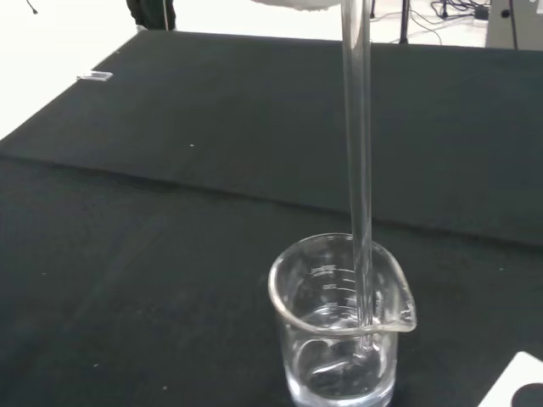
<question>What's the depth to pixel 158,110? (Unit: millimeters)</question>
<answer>610 millimeters.</answer>
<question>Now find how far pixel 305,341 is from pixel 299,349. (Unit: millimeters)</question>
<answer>24 millimeters.</answer>
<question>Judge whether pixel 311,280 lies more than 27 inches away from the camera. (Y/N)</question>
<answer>N.</answer>
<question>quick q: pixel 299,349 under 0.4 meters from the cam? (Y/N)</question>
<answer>Y.</answer>
